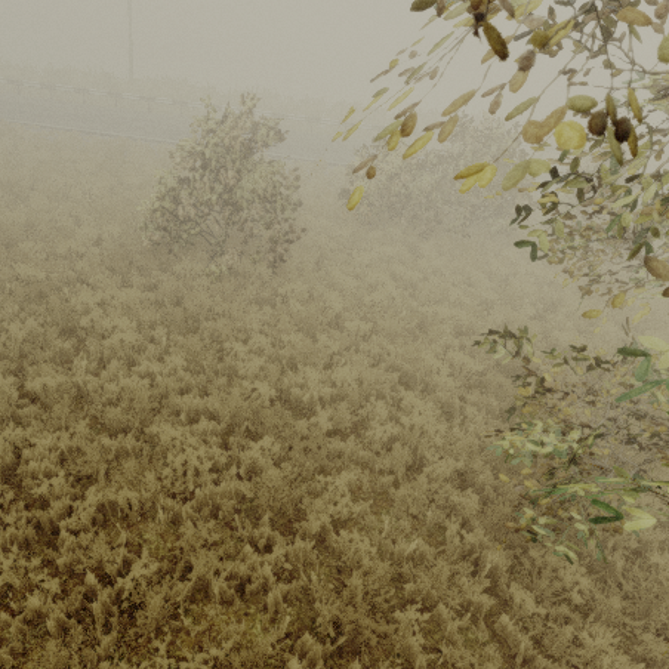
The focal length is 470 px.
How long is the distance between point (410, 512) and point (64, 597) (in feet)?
13.4

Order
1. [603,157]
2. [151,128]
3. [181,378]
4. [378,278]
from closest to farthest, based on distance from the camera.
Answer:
[603,157], [181,378], [378,278], [151,128]

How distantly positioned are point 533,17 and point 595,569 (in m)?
6.96

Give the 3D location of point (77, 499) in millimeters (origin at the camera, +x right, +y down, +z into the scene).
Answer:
(-3215, 2065, 5586)

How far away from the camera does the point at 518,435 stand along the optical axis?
4.94 m

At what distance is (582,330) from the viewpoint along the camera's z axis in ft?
38.6

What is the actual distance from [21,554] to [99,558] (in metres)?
0.83

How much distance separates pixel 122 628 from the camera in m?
4.49

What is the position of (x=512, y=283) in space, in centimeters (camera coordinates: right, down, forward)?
(427, -124, 1213)

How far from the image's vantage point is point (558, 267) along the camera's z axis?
48.4 ft

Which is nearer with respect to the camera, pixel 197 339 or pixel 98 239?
pixel 197 339

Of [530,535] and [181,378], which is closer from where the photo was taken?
[530,535]

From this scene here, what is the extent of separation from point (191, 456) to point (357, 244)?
9.69 meters

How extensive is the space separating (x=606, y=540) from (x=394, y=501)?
264cm

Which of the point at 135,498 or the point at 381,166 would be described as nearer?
the point at 135,498

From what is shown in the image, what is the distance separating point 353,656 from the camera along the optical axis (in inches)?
190

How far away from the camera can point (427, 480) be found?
6.33 metres

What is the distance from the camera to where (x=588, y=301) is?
12013 millimetres

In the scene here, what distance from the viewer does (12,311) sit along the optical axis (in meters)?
8.21

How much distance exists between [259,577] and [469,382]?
5.73 metres

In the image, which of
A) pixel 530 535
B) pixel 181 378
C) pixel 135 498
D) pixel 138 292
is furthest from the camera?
pixel 138 292
